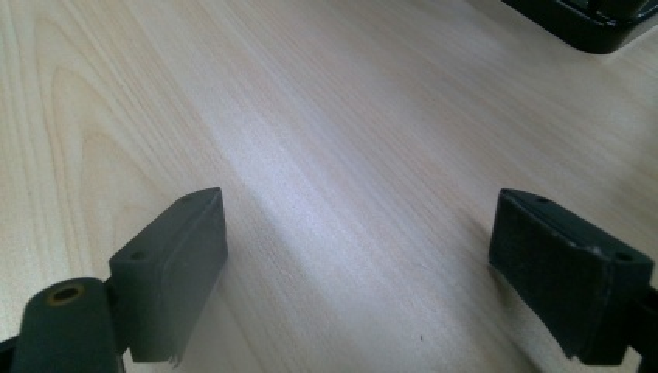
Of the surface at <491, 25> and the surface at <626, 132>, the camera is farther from the surface at <491, 25>.
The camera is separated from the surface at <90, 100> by 5 inches.
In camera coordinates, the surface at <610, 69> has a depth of 5 inches.
